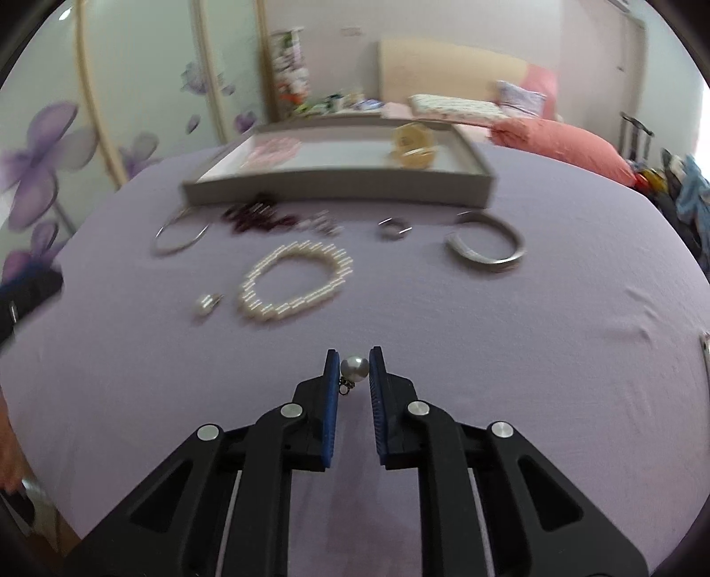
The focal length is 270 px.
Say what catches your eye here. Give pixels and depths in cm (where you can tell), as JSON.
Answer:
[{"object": "single pearl earring", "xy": [354, 369], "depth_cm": 11.9}, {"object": "pearl bracelet", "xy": [295, 280]}]

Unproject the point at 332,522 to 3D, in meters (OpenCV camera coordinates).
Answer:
(-0.009, 0.101, 0.086)

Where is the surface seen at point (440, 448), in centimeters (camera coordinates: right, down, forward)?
(2.1, 3.9, 5.7)

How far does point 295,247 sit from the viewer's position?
7.66 inches

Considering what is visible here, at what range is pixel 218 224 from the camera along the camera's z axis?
23.7 cm

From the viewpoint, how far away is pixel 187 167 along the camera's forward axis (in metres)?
0.383

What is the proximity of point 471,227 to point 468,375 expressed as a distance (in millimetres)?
133

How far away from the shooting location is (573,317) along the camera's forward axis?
5.72 inches

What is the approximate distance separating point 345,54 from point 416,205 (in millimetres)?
2127

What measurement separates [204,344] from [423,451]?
0.468ft

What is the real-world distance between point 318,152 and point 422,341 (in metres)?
0.299

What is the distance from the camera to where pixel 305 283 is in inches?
7.03

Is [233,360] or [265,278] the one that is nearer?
[233,360]

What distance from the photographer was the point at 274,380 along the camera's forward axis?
0.134 metres

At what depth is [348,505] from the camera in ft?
0.299

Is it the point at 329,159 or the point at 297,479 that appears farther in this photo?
the point at 329,159

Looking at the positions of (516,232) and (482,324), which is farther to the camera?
(516,232)

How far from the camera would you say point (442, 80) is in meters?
1.531
